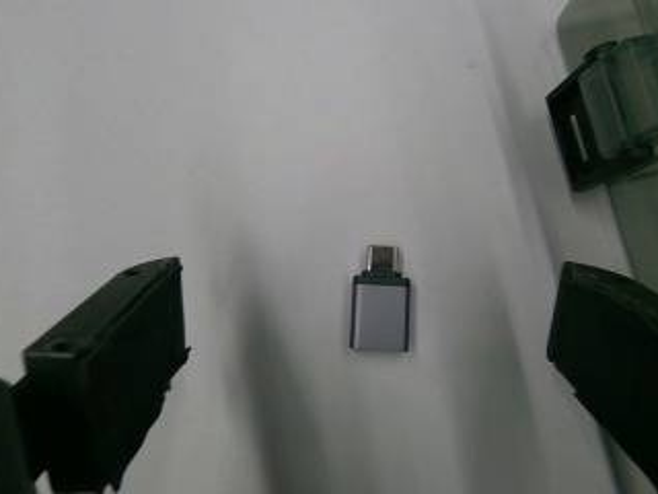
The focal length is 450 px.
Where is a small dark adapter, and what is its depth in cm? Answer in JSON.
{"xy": [381, 287], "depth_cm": 11.3}
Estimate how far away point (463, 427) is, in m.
0.11
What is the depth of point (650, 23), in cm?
8.8
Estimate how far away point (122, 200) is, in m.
0.13
